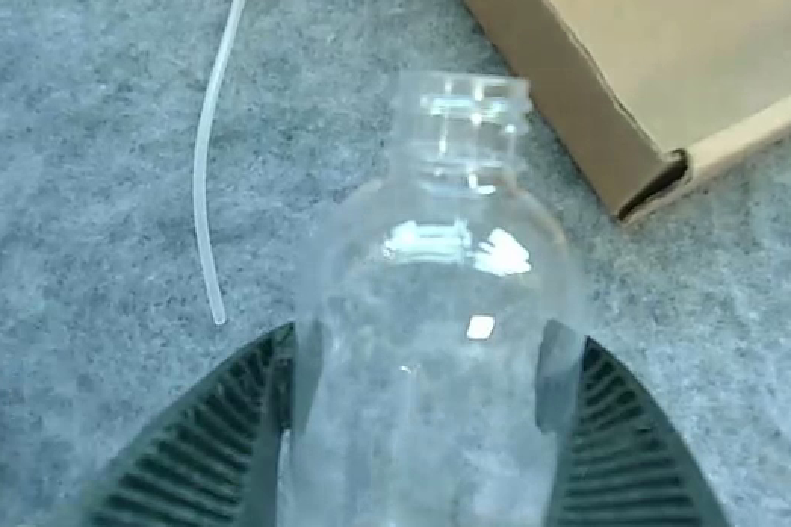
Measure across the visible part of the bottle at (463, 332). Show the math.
Actual span ≈ 4.6 cm
Edge pixels: (299, 319), (582, 343)
Span in pixels = sqrt((582 - 299)^2 + (343 - 319)^2) = 284 px
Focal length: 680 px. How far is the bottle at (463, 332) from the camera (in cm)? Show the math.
Distance from the camera = focal length * actual span / span in pixels = 680 * 4.6 / 284 = 11.0 cm
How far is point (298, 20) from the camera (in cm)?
19.8
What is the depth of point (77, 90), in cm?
19.0
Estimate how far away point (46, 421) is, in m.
0.161
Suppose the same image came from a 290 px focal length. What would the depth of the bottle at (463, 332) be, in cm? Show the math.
Distance from the camera = focal length * actual span / span in pixels = 290 * 4.6 / 284 = 4.7 cm
